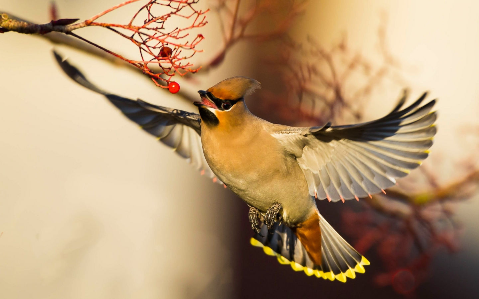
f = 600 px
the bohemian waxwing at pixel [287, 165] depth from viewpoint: 464 millimetres
